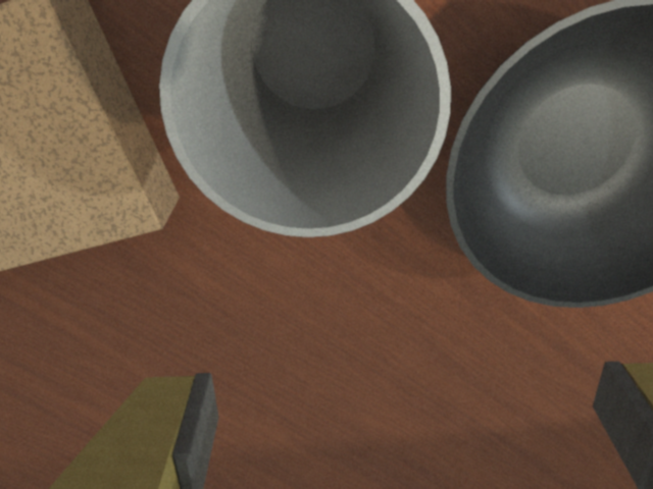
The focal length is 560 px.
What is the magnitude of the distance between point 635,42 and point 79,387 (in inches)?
13.47

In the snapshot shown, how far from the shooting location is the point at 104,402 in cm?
34.9

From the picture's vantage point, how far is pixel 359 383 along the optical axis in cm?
34.1

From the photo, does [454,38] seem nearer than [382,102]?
No

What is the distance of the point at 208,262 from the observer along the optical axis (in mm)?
298

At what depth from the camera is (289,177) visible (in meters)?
0.204

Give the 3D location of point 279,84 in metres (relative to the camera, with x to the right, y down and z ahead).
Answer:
(-0.021, -0.070, 0.247)

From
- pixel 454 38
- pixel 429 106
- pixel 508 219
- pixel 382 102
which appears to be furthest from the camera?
pixel 508 219

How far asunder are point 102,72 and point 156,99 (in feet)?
0.094

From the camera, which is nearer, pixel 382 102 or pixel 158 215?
pixel 382 102

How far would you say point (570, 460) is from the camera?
37.6 cm

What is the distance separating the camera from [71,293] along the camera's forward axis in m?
0.308

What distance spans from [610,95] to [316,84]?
130mm

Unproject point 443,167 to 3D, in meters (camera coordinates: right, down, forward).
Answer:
(0.056, -0.037, 0.270)

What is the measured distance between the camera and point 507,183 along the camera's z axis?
0.269 meters

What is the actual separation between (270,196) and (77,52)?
0.314 feet

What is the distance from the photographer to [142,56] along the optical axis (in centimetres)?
24.5

